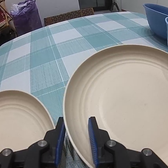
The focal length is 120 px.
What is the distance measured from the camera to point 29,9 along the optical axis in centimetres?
61.8

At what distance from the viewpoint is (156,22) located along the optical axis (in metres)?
0.237

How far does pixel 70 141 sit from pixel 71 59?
0.167 meters

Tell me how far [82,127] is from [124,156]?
0.075 m

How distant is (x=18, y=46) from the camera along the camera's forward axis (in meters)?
0.338

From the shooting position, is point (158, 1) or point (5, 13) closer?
point (5, 13)

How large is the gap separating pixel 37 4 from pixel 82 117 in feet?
3.671

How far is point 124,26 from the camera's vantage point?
1.138 feet

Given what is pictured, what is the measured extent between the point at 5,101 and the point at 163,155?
0.245 meters

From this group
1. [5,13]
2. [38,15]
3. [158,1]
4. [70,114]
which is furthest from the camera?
[158,1]

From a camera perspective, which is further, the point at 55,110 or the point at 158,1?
the point at 158,1

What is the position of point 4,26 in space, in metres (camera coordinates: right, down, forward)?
(-0.579, -0.440, 0.670)

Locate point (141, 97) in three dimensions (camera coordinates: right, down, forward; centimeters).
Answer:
(8.1, 1.8, 15.6)

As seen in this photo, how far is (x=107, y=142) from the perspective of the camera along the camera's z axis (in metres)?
0.076

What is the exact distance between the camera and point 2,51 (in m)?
0.343

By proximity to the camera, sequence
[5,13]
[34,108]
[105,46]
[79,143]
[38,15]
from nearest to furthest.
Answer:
[79,143] < [34,108] < [105,46] < [5,13] < [38,15]

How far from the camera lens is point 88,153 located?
10.4 centimetres

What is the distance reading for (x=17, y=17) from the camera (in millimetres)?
623

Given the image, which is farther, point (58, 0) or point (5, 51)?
point (58, 0)

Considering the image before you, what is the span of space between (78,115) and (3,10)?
1005 millimetres

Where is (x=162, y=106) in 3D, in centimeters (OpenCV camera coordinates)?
(11.3, 3.1, 14.2)

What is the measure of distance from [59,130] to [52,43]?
0.896ft

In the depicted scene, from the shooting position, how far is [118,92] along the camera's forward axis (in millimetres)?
163
